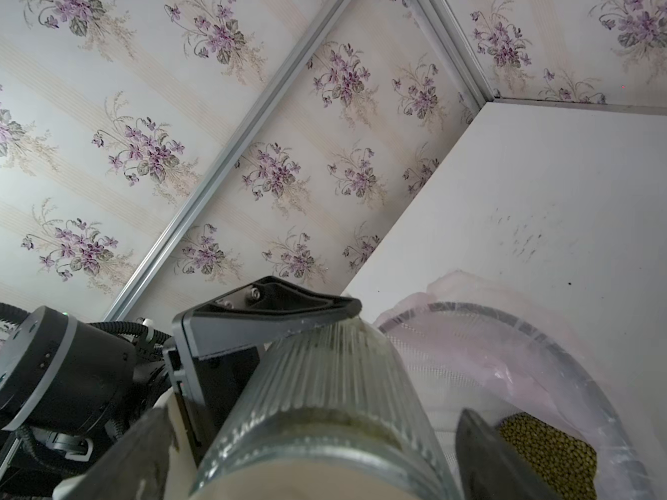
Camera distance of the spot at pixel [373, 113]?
72.2 cm

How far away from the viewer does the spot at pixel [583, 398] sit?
20.6 cm

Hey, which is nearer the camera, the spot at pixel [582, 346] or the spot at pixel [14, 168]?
the spot at pixel [582, 346]

